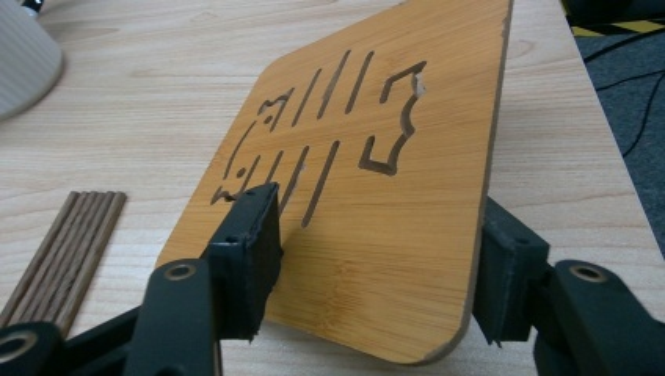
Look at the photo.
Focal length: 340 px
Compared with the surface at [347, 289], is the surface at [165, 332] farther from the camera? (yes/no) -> no
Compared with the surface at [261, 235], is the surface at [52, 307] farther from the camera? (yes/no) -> yes
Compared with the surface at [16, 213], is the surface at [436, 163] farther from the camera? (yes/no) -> no
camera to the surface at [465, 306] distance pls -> 6.3cm
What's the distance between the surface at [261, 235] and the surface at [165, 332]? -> 3.0cm
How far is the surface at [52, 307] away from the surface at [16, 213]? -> 7.3cm
